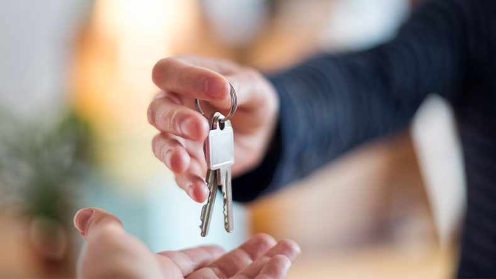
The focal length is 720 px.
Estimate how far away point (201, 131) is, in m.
0.35
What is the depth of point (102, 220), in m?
0.36
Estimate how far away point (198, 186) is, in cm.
35.6
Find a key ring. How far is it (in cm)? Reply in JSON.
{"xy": [232, 105], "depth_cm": 38.0}
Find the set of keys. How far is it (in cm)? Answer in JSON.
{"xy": [218, 164], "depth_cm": 37.5}
